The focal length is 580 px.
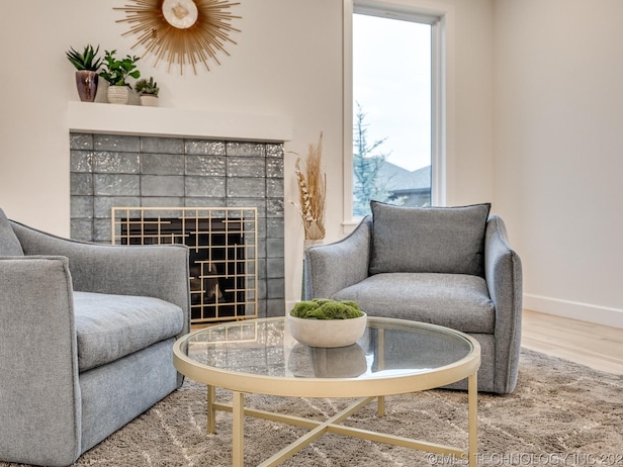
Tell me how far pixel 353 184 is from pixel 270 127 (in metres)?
0.87

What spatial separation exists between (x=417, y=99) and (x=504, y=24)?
0.90 m

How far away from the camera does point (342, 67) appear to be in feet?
14.1

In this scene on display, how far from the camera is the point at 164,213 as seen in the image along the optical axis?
12.4 feet

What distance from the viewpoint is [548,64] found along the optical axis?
421 cm

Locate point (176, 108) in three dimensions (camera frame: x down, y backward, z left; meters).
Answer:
(-0.80, -3.76, 0.87)

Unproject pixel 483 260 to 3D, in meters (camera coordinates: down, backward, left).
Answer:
(0.13, -2.77, -0.82)

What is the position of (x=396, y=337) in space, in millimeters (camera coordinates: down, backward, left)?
(300, -1695, -247)

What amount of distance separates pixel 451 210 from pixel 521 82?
6.89 feet

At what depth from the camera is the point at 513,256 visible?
2.18 m

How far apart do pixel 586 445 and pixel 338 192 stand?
2.78m

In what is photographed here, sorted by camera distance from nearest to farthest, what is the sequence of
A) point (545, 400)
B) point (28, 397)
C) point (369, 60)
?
point (28, 397), point (545, 400), point (369, 60)

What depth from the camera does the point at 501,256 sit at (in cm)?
221

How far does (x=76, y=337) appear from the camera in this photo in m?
1.57

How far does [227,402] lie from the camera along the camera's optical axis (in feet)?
6.82

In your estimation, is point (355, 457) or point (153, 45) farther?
point (153, 45)

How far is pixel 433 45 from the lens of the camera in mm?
4744

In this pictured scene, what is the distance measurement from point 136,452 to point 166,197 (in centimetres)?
231

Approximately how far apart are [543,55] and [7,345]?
4016mm

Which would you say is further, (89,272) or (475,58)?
(475,58)

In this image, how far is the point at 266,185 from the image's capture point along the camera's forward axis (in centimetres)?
403

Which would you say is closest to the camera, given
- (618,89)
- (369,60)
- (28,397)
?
(28,397)

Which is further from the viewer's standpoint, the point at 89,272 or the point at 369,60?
the point at 369,60
